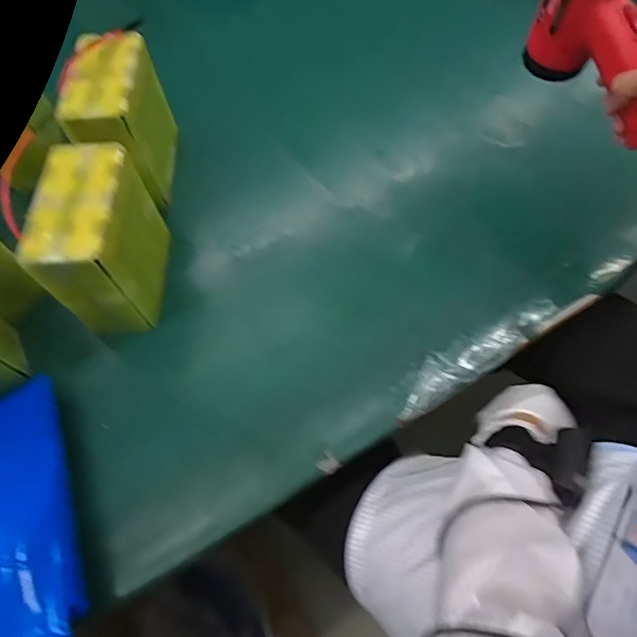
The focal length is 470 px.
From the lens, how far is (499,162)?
0.620 metres

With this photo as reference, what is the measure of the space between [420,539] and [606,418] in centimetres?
22.8

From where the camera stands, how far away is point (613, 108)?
0.482 metres

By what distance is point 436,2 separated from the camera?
0.717 meters

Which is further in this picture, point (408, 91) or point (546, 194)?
point (408, 91)

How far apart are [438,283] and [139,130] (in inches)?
14.95

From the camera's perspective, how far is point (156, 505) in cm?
47.2

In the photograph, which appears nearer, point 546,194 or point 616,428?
point 616,428

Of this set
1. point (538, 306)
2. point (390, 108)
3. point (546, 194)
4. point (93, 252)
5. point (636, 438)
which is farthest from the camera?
point (390, 108)

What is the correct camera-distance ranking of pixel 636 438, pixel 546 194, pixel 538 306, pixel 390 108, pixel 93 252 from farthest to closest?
pixel 390 108
pixel 546 194
pixel 538 306
pixel 636 438
pixel 93 252

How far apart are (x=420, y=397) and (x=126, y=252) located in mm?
326

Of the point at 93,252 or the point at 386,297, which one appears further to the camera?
the point at 386,297

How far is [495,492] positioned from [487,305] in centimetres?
21.7

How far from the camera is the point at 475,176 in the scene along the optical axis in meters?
0.618

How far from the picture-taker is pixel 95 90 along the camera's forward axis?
502 mm

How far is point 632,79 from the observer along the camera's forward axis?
0.433 metres

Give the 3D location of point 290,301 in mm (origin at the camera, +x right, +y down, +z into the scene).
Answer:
(-34, -21, 565)

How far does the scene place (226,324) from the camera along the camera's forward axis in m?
0.549

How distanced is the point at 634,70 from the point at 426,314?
0.996ft

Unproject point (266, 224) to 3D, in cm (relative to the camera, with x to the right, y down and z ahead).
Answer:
(-6.5, -11.6, 58.5)

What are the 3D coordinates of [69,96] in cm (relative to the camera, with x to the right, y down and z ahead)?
(-26.6, -23.7, 50.7)

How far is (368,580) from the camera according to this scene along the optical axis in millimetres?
456

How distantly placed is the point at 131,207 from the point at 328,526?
41.6 centimetres
